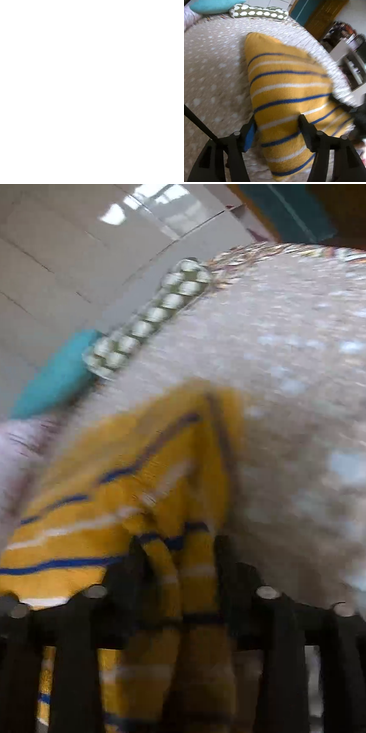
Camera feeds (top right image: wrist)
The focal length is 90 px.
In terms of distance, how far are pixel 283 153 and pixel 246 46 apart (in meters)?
0.223

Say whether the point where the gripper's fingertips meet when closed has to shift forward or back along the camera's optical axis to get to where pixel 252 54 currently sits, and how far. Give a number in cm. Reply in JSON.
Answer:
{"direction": "forward", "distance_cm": 2.4}

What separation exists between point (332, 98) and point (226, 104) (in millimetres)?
225

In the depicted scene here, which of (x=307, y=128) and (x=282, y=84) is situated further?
(x=282, y=84)

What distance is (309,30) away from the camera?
7.224 feet

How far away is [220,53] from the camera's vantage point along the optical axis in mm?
186

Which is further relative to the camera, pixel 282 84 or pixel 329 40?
pixel 329 40

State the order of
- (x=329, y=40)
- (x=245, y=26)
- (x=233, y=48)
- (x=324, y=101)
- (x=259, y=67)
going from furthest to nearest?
(x=329, y=40)
(x=245, y=26)
(x=233, y=48)
(x=324, y=101)
(x=259, y=67)

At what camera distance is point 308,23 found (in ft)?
7.207

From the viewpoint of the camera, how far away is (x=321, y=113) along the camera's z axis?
0.145 m

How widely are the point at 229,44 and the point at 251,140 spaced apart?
26.7 centimetres

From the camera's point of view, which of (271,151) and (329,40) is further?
(329,40)

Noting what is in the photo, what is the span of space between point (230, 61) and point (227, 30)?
0.213 metres

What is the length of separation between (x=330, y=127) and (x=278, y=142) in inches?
4.79

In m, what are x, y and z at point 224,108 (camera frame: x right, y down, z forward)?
(-0.090, 0.029, 0.130)

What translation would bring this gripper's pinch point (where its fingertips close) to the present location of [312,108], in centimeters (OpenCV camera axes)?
(5.9, -1.0, 0.6)

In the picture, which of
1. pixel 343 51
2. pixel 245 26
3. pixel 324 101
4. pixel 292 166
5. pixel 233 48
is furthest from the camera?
pixel 343 51

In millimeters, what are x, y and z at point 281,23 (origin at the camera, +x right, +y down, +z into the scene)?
(37, -465, 460)

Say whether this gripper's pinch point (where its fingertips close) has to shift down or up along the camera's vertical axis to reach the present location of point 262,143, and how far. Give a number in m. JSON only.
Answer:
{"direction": "down", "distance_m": 0.027}

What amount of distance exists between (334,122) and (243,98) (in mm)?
193

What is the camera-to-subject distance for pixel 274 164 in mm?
79

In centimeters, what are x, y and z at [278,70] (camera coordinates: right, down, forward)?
(0.6, -3.0, 12.6)

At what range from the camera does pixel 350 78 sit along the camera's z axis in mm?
1158

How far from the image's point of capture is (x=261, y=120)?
10.2 cm

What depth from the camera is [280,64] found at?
13.5cm

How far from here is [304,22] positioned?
2305 millimetres

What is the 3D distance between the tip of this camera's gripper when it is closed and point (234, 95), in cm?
8.9
